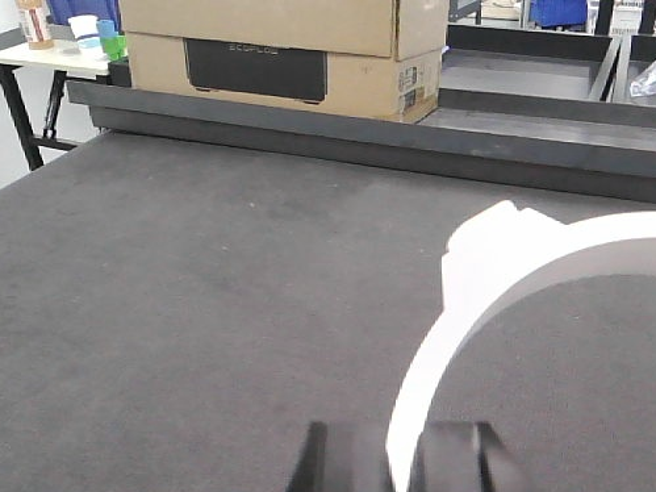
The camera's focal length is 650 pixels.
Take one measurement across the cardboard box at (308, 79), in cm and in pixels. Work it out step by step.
Actual size ≈ 52.9 cm
Endpoints: (131, 70), (438, 86)
Size in pixels = √((438 - 131)² + (86 - 70)²) = 307 px
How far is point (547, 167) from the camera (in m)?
0.976
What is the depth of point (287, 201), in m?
0.937
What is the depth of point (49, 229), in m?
0.845
